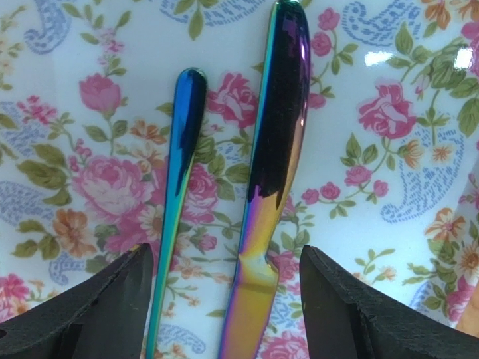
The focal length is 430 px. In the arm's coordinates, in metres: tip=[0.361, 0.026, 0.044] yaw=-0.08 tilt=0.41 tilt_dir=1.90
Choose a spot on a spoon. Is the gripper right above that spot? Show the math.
Spoon: at (175, 201)
Spot straight below the gripper: (239, 222)
Gap right in the picture ≈ -0.026 m
Gap up in the picture ≈ 0.006 m
Picture right, in the arm's axes = (cos(yaw), sin(yaw)) = (cos(-0.08), sin(-0.08)) = (0.997, -0.080)
Picture up, in the arm's axes = (-sin(yaw), cos(yaw)) = (0.080, 0.997)
Move = gap right · picture right + gap up · picture up = -0.026 · (0.997, -0.080) + 0.006 · (0.080, 0.997) = (-0.025, 0.008) m
Goal = tip + move = (0.361, 0.026) + (-0.025, 0.008) = (0.336, 0.034) m
Length of the move = √((-0.025)² + 0.008²) = 0.026 m
Lined up (within 0.02 m)? 0.026 ≥ 0.02, so no
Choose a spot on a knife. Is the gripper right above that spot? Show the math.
Knife: at (268, 192)
Spot straight below the gripper: (239, 222)
Gap right in the picture ≈ 0.011 m
Gap up in the picture ≈ 0.016 m
Picture right, in the arm's axes = (cos(yaw), sin(yaw)) = (cos(-0.08), sin(-0.08)) = (0.997, -0.080)
Picture up, in the arm's axes = (-sin(yaw), cos(yaw)) = (0.080, 0.997)
Move = gap right · picture right + gap up · picture up = 0.011 · (0.997, -0.080) + 0.016 · (0.080, 0.997) = (0.012, 0.015) m
Goal = tip + move = (0.361, 0.026) + (0.012, 0.015) = (0.373, 0.041) m
Length of the move = √(0.012² + 0.015²) = 0.019 m
Lined up (within 0.02 m)? 0.019 < 0.02, so yes
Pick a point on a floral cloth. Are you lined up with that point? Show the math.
Floral cloth: at (437, 92)
Spot straight below the gripper: (239, 222)
Gap right in the picture ≈ 0.065 m
Gap up in the picture ≈ 0.053 m
Picture right, in the arm's axes = (cos(yaw), sin(yaw)) = (cos(-0.08), sin(-0.08)) = (0.997, -0.080)
Picture up, in the arm's axes = (-sin(yaw), cos(yaw)) = (0.080, 0.997)
Move = gap right · picture right + gap up · picture up = 0.065 · (0.997, -0.080) + 0.053 · (0.080, 0.997) = (0.069, 0.048) m
Goal = tip + move = (0.361, 0.026) + (0.069, 0.048) = (0.430, 0.074) m
Length of the move = √(0.069² + 0.048²) = 0.084 m
Lined up (within 0.02 m)? 0.084 ≥ 0.02, so no
